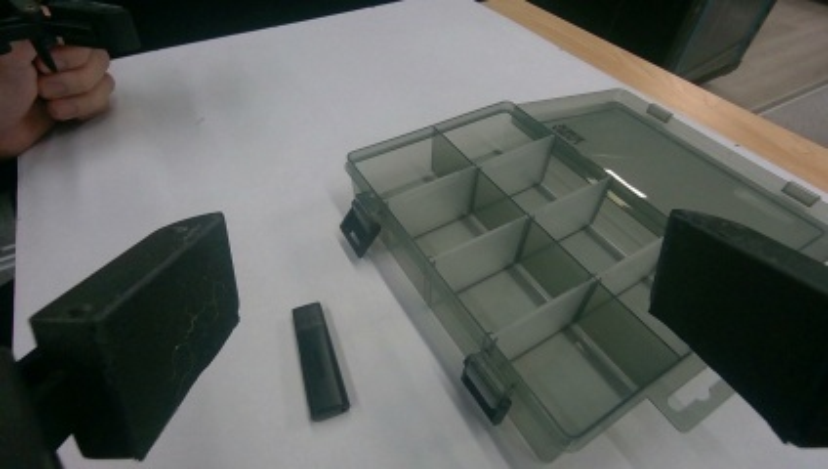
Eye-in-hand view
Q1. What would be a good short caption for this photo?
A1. Gripper over an empty compartment case

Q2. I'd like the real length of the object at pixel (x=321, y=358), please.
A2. 6 cm.

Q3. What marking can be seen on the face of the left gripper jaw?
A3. It has thin, light, crack-like lines running across its dark surface.

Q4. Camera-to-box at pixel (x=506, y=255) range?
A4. 24 cm or so.

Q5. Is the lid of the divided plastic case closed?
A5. No, it's open.

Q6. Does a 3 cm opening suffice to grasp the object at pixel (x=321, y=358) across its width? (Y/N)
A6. Y

